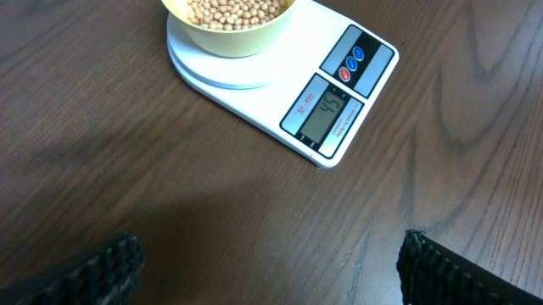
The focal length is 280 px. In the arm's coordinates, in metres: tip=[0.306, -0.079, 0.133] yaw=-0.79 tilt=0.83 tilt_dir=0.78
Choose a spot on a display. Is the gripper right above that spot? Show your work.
Display: at (327, 107)
Spot straight below the gripper: (272, 256)
Error right in the image ≈ 0.049 m
Error up in the image ≈ 0.129 m
Image right, in the arm's axes = (cos(yaw), sin(yaw)) = (cos(-0.79), sin(-0.79)) = (0.704, -0.710)
Image up, in the arm's axes = (-sin(yaw), cos(yaw)) = (0.710, 0.704)
Move = error right × image right + error up × image up = 0.049 × (0.704, -0.710) + 0.129 × (0.710, 0.704) = (0.126, 0.056) m
New position = tip + move = (0.306, -0.079) + (0.126, 0.056) = (0.432, -0.023) m
Length of the move = √(0.126² + 0.056²) = 0.138 m
Lined up (within 0.02 m)? 0.138 ≥ 0.02, so no
